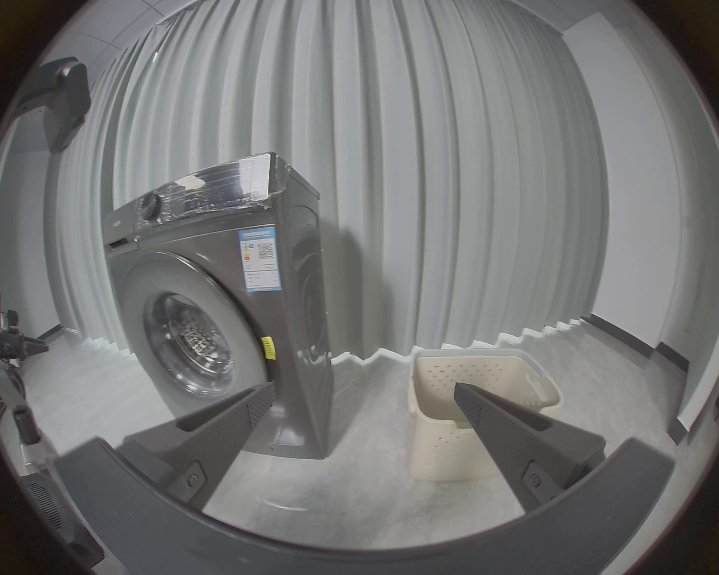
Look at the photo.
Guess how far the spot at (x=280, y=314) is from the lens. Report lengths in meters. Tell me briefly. The spot at (x=280, y=314) has a depth from the camera of 0.343 m.
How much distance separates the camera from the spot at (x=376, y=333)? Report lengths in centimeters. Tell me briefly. The spot at (x=376, y=333) lies at roughly 103.7 cm from the camera.
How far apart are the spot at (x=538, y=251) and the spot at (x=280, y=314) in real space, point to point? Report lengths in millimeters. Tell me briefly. The Euclidean distance from the spot at (x=538, y=251) to the spot at (x=280, y=314) measures 1343 mm.
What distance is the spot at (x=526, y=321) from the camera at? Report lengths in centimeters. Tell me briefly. The camera is separated from the spot at (x=526, y=321) by 107.2 cm.
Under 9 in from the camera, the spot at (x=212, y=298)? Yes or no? No
